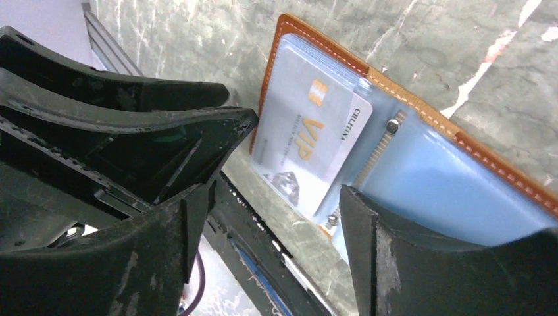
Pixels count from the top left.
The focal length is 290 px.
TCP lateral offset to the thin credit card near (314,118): Right 2 cm
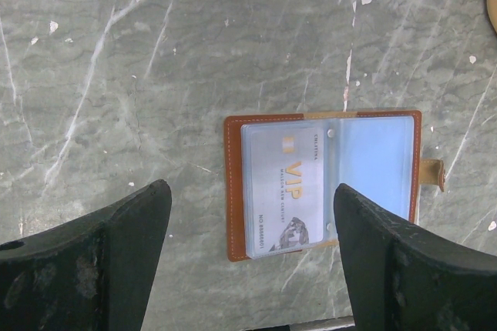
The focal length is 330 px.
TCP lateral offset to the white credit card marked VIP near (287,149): Right 2 cm
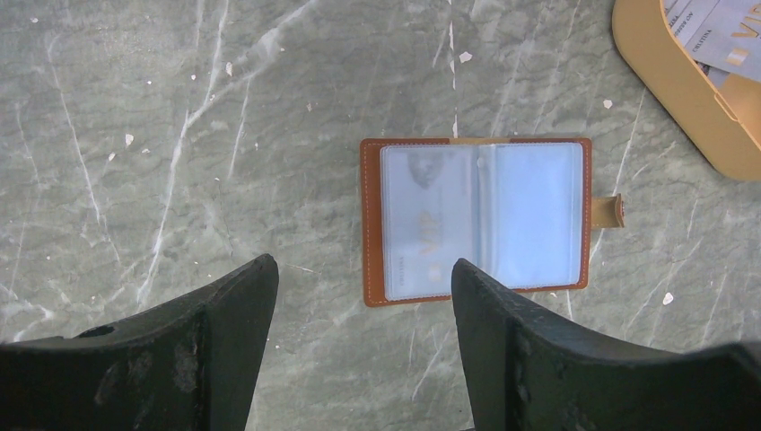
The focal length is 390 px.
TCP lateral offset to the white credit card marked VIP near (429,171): Right 4 cm
